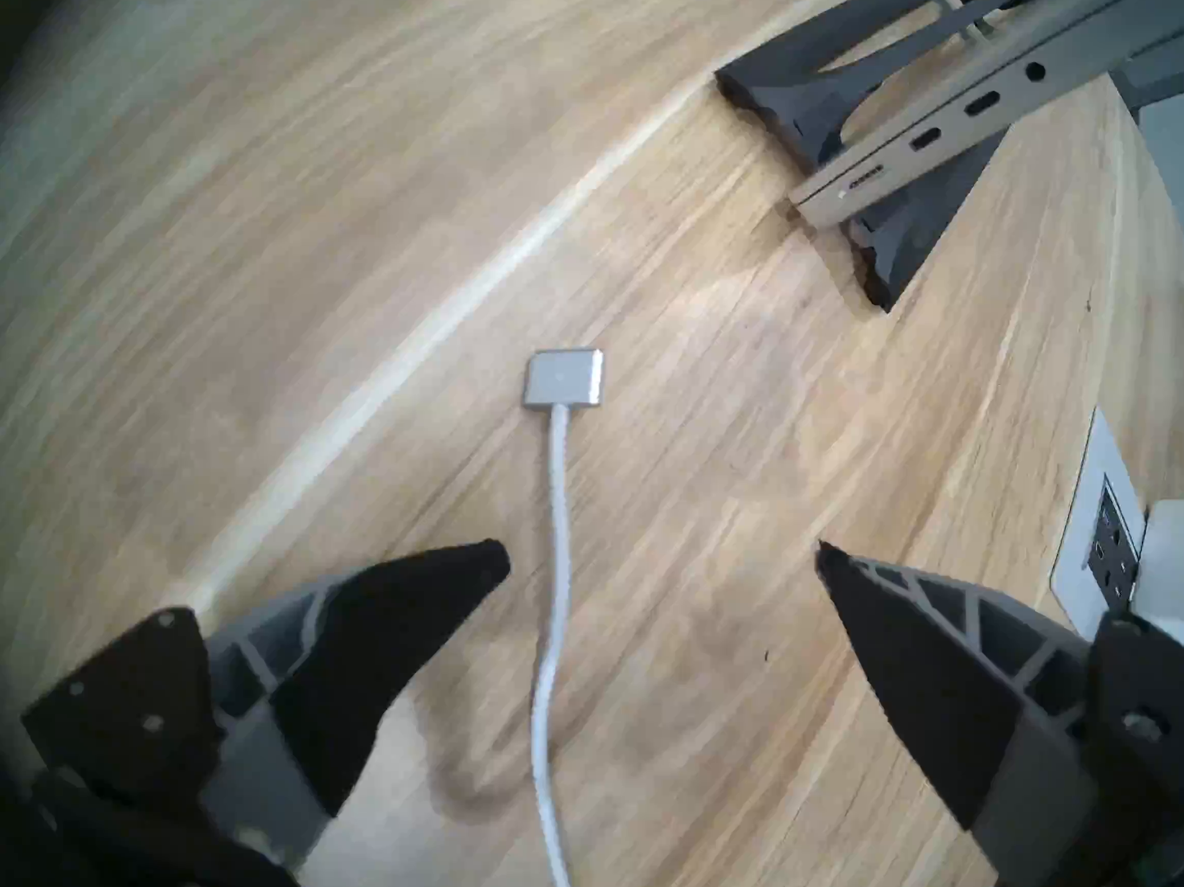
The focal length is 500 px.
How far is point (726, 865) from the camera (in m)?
0.131
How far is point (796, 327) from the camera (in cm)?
15.6
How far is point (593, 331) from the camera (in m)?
0.126
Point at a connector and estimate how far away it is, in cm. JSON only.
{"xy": [560, 375], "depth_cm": 11.4}
